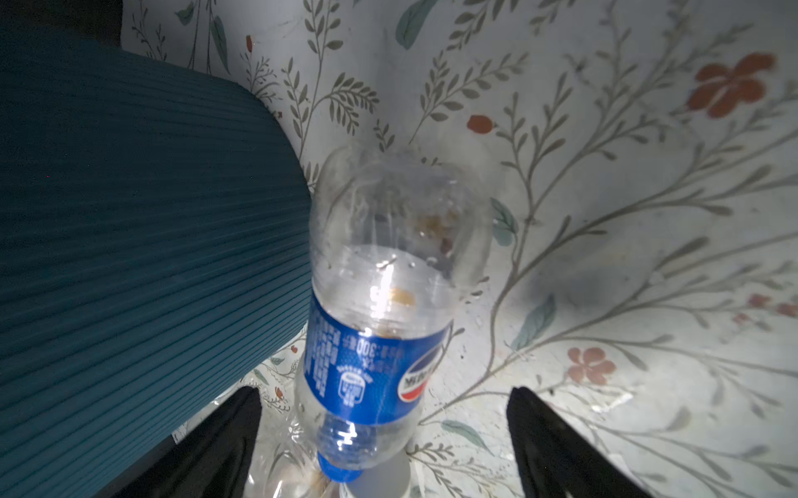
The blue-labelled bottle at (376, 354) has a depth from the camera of 9 centimeters.
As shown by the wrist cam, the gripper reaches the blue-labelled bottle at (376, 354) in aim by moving up.
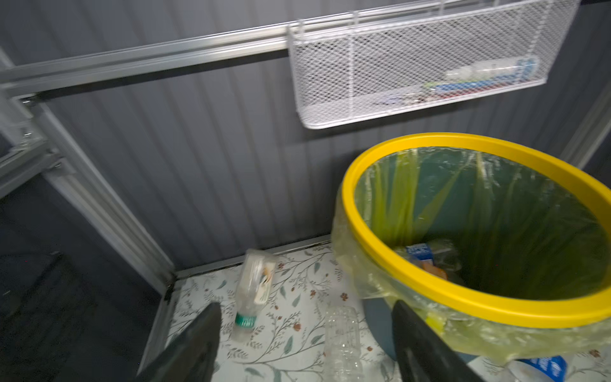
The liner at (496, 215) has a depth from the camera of 33 centimeters.
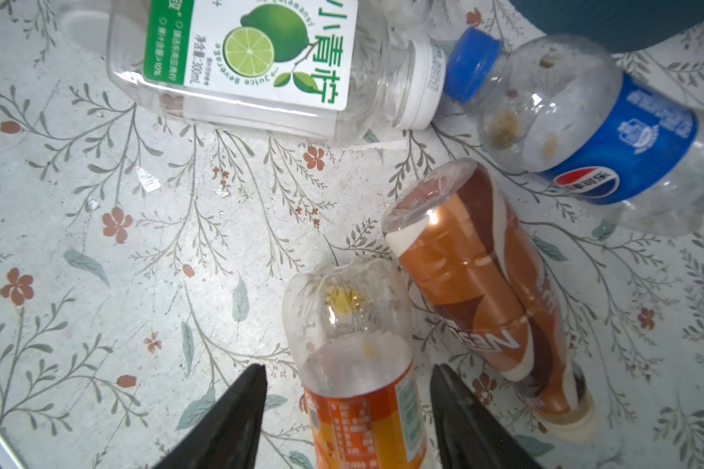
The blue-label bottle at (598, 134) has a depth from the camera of 12 centimeters.
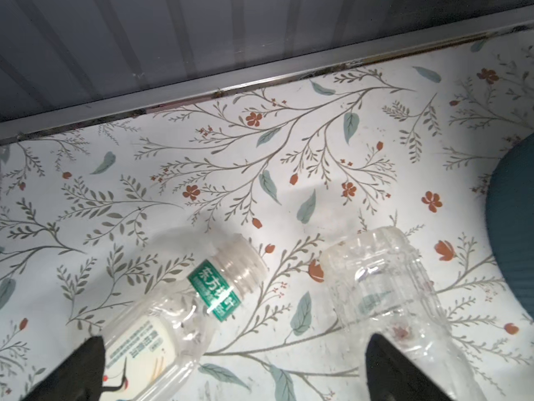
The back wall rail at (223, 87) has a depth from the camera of 32 centimeters.
